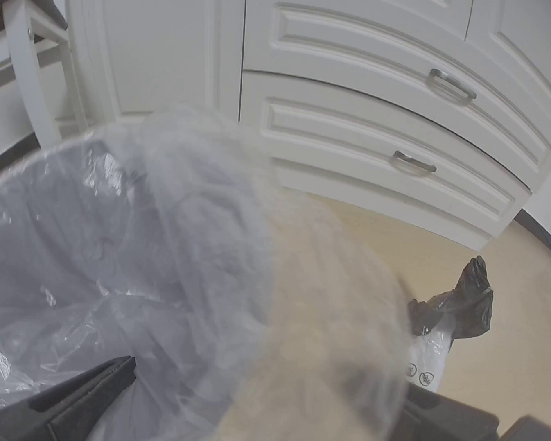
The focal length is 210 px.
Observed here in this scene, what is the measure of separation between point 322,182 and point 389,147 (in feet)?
0.573

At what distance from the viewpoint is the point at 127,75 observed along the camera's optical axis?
0.392m

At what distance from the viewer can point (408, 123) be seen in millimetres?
405

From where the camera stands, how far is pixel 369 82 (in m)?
0.369

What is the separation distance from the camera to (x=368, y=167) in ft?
1.597

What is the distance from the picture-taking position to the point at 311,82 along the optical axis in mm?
390

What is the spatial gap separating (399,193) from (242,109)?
16.44 inches

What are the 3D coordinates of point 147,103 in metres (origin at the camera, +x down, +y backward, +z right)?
(-0.304, -0.442, -0.299)

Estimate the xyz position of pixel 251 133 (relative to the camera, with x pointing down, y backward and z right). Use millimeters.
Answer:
(-197, -470, -48)

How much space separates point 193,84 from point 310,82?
242 mm

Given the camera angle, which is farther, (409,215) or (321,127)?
(409,215)

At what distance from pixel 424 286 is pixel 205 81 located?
2.084 ft

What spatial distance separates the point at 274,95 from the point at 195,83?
0.171 meters

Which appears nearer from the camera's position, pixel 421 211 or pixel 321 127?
pixel 321 127

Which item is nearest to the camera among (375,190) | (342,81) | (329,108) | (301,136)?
(342,81)

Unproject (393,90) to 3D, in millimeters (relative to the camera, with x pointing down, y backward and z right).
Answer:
(-249, -368, 231)

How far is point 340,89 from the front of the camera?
15.35 inches

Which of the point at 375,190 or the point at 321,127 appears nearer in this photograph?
the point at 321,127

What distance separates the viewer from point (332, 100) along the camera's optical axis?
40.9 cm

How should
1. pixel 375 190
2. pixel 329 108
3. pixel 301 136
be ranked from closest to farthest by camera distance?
pixel 329 108
pixel 301 136
pixel 375 190

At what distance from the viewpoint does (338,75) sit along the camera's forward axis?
1.218ft

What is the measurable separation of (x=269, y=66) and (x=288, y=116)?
108 mm

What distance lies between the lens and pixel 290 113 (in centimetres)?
43.8
